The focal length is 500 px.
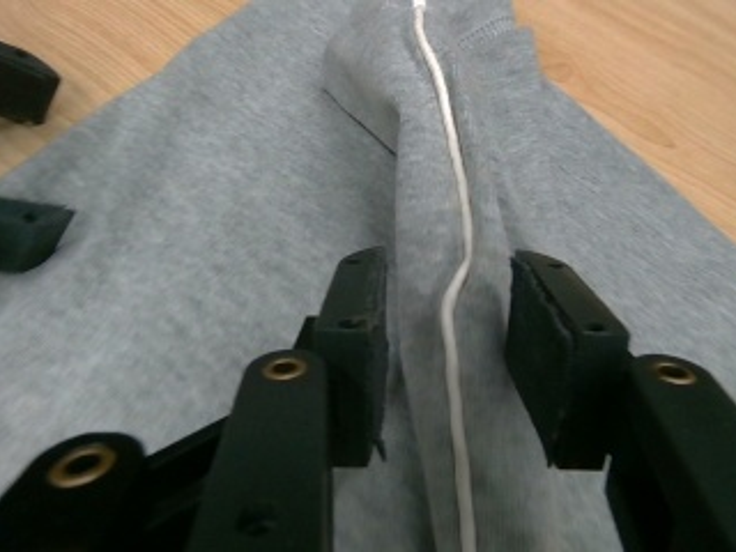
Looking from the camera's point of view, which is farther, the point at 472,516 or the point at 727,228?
the point at 727,228

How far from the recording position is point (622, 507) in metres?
0.068

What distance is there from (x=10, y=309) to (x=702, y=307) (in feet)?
0.696

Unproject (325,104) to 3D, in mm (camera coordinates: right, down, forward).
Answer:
(-16, -65, 191)

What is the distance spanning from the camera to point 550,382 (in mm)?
81

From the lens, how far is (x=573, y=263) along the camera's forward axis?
0.545 feet

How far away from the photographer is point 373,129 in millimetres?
182

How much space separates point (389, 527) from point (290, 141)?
131mm

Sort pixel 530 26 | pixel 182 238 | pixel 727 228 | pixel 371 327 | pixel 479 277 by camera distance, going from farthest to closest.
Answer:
pixel 530 26 → pixel 727 228 → pixel 182 238 → pixel 479 277 → pixel 371 327

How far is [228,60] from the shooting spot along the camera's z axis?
0.199 meters

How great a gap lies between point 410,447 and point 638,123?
170 mm

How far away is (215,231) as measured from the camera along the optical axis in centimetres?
16.1

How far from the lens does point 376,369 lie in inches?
3.22

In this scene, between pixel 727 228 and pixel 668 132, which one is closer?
pixel 727 228

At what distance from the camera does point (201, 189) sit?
17.0cm

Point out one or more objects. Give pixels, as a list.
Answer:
- white cord (454, 286)

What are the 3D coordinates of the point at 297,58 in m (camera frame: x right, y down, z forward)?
(-0.028, -0.087, 0.202)

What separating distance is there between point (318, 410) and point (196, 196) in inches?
4.87
